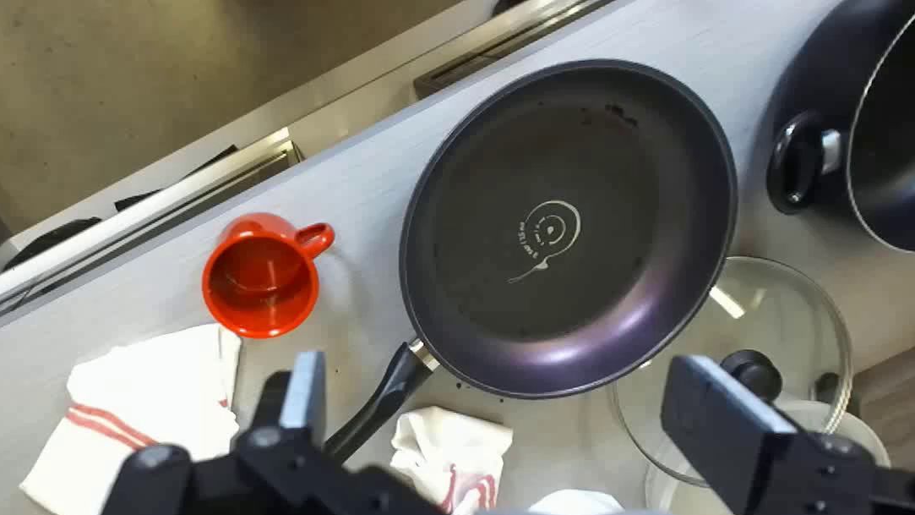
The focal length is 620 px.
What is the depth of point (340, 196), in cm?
56.6
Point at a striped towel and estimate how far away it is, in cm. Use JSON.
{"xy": [146, 380], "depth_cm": 59.4}
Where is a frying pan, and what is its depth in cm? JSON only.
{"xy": [552, 169], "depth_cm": 58.3}
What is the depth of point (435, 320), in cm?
59.3
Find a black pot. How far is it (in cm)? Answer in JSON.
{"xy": [822, 75], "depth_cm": 52.9}
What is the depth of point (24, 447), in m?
0.619
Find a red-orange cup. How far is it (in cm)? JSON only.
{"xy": [261, 284], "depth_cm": 58.2}
